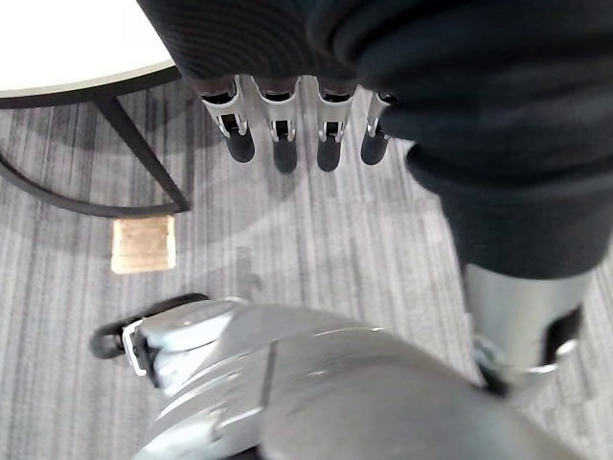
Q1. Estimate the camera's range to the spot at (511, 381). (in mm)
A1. 98 mm

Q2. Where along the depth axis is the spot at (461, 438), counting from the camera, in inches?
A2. 3.9 in

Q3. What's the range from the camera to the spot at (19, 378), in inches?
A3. 19.0 in

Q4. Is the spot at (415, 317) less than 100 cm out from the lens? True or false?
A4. true

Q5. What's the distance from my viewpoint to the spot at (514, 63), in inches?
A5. 1.7 in

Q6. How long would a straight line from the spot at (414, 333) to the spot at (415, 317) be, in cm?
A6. 3.2 cm

